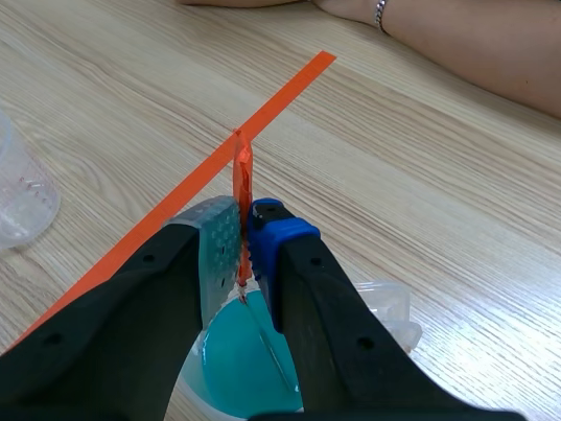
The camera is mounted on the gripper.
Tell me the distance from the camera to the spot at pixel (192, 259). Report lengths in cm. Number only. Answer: 9.8
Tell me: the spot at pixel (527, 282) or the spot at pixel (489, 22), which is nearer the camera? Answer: spot at pixel (527, 282)
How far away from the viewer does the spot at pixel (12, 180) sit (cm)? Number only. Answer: 29.5
